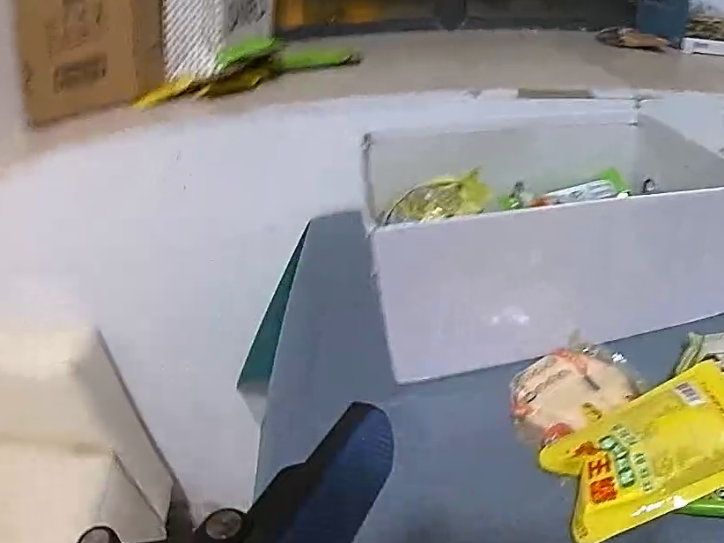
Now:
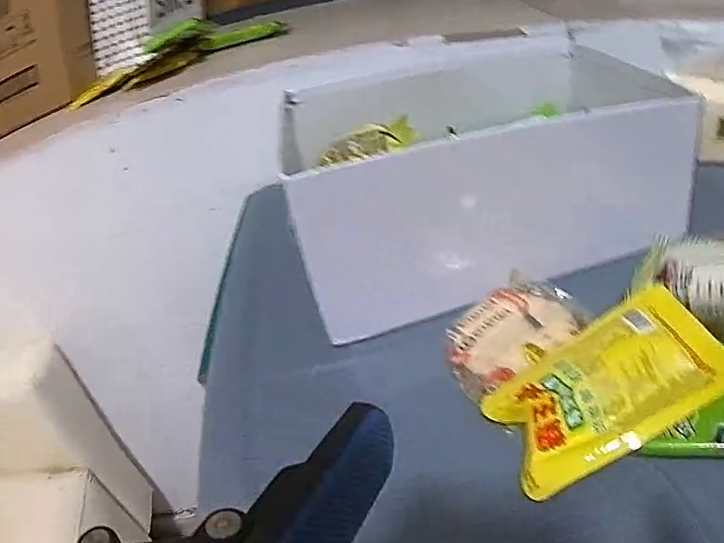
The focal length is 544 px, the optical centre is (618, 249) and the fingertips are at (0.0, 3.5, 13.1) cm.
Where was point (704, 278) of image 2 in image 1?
out of view
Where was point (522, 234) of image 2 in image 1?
[584, 298]
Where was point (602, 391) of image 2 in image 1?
[654, 455]
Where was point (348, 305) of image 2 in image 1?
[417, 348]
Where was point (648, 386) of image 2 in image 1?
[695, 454]
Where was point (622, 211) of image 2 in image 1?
[678, 285]
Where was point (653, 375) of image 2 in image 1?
[699, 445]
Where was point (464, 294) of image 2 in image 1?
[527, 349]
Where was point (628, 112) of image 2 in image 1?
[691, 195]
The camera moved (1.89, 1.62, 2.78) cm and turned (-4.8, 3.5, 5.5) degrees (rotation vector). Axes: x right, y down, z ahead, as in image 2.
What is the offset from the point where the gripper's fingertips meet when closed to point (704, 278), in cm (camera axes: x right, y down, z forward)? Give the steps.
In image 1: out of view, so can't triangulate
Depth by eye: about 30.8 cm
Right of the camera = (x - centre x) * depth / focal length = (704 - 618) * 30.8 / 544 = 4.9 cm
Down from the camera = (y - centre y) * depth / focal length = (278 - 249) * 30.8 / 544 = 1.6 cm
Offset = (right, down, depth) - fingertips = (4.9, 1.6, 30.8) - (0.0, 3.5, 13.1) = (4.9, -1.9, 17.7) cm
Would closing now pinch that exact spot? no
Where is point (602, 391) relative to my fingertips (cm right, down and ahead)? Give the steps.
In image 1: (654, 455)
Lens distortion: too large to triangulate
Depth by eye: about 26.2 cm
Right of the camera: about -0.8 cm
Down from the camera: about 7.0 cm
Offset = (right, down, depth) - fingertips = (-0.8, 7.0, 26.2) - (0.0, 3.5, 13.1) = (-0.8, 3.5, 13.1) cm
Would closing now pinch that exact spot? no
